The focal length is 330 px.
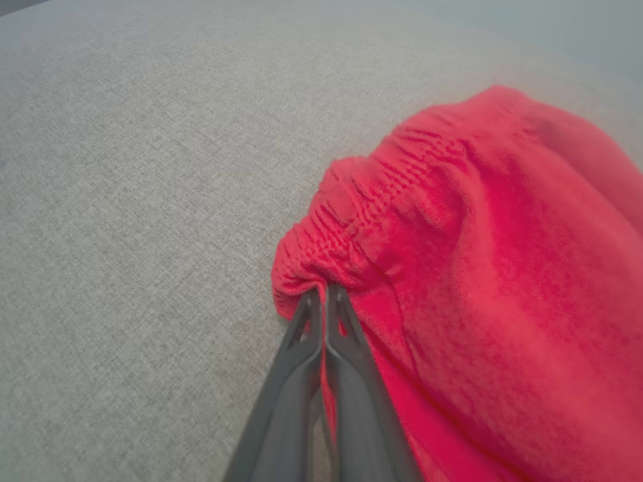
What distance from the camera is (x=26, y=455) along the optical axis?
10.3 cm

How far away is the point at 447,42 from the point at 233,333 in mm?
274

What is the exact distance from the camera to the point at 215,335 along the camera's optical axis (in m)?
0.117

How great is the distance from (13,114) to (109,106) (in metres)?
0.075

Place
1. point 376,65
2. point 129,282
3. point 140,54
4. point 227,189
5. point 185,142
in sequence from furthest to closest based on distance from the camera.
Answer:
point 140,54 → point 376,65 → point 185,142 → point 227,189 → point 129,282

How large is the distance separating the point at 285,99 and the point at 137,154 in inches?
3.61

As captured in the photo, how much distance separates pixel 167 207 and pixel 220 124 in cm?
6.6

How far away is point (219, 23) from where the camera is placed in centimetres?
31.1

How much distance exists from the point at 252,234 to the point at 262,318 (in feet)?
0.131

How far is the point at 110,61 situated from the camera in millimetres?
267

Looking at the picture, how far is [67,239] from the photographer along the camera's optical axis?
0.503ft

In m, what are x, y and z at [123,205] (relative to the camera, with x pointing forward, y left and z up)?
(0.162, 0.097, 0.017)

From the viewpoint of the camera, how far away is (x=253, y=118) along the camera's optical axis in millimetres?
196

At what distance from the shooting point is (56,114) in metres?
0.223

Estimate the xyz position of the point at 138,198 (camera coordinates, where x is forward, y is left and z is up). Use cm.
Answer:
(16.3, 9.0, 2.1)

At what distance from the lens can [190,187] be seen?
0.536 feet

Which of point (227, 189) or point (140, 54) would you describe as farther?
point (140, 54)

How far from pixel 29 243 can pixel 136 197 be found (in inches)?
2.19

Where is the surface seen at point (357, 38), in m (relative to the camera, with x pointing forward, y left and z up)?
(0.273, -0.028, 0.160)

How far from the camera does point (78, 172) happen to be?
182 millimetres

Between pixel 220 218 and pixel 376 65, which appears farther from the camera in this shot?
pixel 376 65

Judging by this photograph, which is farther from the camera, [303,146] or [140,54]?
[140,54]

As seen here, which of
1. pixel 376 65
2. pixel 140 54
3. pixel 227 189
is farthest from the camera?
pixel 140 54
